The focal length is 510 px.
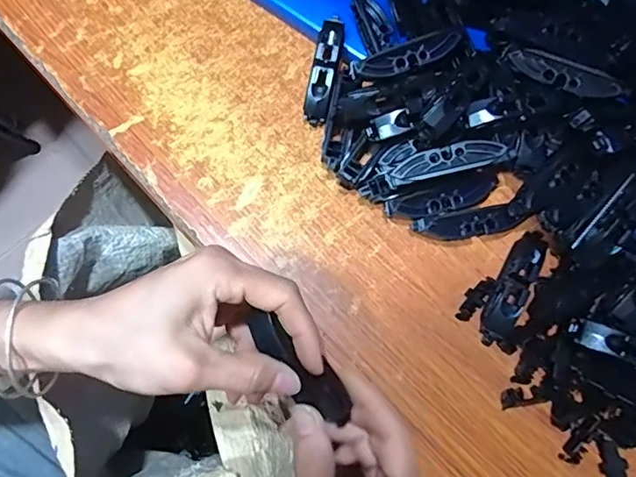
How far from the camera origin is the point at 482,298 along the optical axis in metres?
0.351

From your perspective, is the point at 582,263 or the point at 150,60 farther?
the point at 150,60

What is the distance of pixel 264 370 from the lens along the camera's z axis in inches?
9.08

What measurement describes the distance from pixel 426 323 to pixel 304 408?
126 millimetres

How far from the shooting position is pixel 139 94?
0.361 meters

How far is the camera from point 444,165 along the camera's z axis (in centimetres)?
33.1

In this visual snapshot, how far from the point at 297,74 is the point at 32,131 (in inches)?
31.89

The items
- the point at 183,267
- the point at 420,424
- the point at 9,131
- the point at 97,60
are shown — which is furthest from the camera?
the point at 9,131

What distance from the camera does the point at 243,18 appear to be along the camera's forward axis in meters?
0.389

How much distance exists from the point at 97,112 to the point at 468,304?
0.293 meters

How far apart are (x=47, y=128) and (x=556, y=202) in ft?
3.321

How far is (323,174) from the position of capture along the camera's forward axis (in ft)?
1.190

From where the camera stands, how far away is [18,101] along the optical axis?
3.243ft

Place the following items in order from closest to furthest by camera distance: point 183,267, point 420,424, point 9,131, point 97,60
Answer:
point 183,267, point 420,424, point 97,60, point 9,131

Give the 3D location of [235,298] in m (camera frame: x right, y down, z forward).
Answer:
(-0.037, 0.027, 0.228)

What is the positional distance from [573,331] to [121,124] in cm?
32.7

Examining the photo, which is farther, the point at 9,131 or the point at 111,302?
the point at 9,131

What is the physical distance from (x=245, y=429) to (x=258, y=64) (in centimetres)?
26.5

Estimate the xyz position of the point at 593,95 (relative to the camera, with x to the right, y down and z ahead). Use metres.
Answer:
(0.179, -0.094, 0.344)

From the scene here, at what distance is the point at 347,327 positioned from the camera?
33.7cm

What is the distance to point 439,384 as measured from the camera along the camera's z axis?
33.3cm

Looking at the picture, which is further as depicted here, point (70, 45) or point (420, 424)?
point (70, 45)

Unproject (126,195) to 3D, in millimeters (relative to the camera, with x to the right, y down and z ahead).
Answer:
(-188, -43, 483)
